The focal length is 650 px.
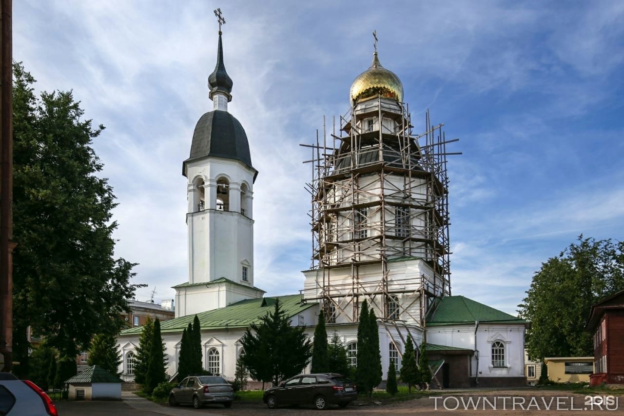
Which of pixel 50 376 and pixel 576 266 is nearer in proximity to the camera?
pixel 50 376

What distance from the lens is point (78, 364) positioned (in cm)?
6506

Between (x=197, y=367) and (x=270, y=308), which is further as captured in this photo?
(x=270, y=308)

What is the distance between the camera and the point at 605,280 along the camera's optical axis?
4619 cm

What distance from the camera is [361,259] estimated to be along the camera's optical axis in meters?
40.4

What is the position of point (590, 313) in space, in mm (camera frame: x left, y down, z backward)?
(-17444, 6635, -40781)

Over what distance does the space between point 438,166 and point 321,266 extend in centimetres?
1033

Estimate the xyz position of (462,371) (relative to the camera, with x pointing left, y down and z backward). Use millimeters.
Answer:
(-8376, 9066, -36094)

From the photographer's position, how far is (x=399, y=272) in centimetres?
3844

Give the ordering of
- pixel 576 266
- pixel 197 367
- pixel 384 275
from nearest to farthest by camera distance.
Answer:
pixel 197 367 < pixel 384 275 < pixel 576 266

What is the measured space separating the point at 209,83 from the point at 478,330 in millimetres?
27434

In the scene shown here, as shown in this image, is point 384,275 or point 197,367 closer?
point 197,367

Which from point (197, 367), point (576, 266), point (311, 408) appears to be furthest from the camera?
point (576, 266)

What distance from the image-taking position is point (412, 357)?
2991 cm

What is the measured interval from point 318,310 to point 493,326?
34.5ft

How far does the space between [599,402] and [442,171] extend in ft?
77.5

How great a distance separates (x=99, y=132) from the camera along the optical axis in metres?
26.4

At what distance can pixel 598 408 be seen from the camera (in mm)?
18609

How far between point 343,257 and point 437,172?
28.0 ft

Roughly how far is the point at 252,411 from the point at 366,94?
2983 cm

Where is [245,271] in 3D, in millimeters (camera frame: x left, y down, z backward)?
(4803, 4608, -47281)

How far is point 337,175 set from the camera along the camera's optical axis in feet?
141

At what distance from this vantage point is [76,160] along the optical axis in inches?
997
